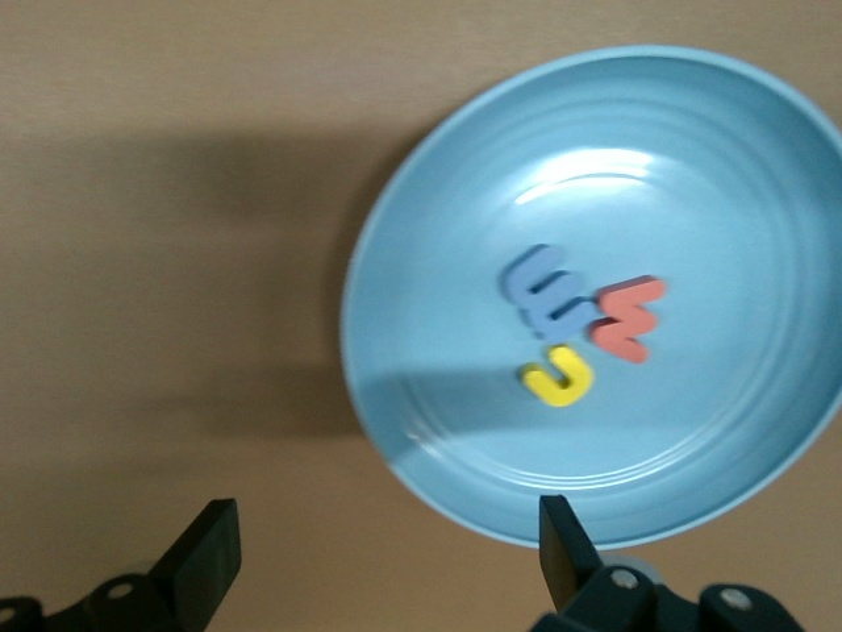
How far do you have to raise or lower the gripper, in its own frame, to point straight at the blue letter at pixel column 547, row 292? Answer in inches. Use signs: + is down. -> -2.6
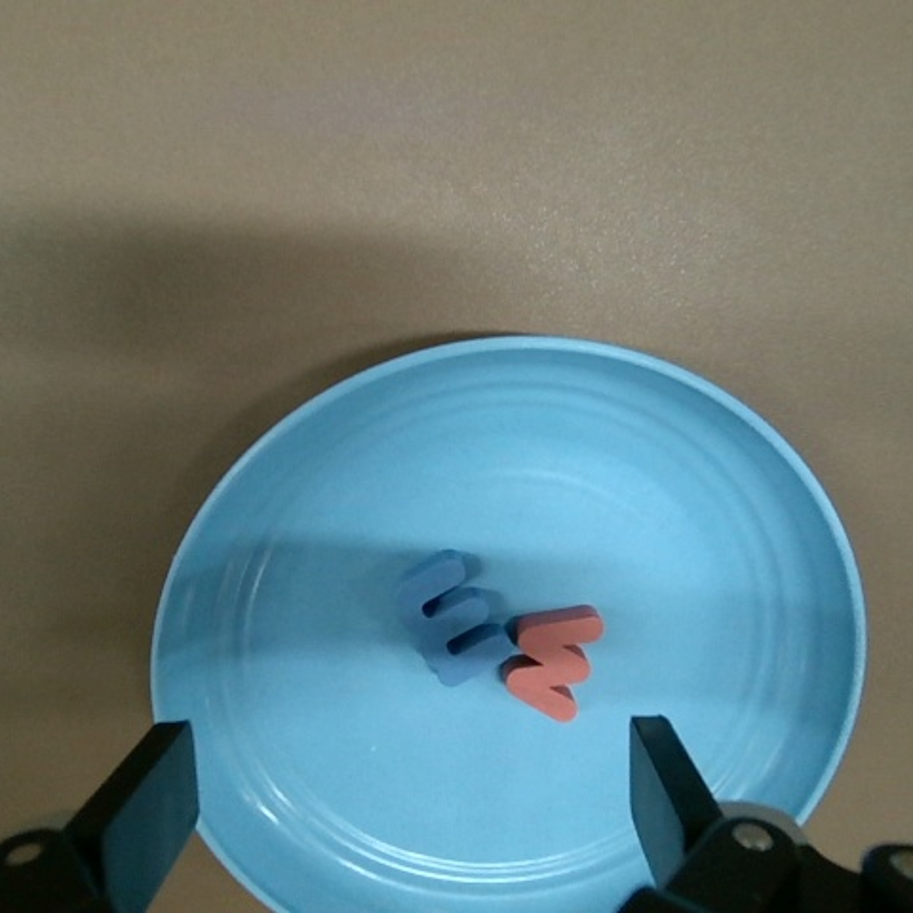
How far do you have to raise or lower the gripper, in its own frame, to point straight at the blue plate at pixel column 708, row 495? Answer in inches. Count down as positive. -> -1.7
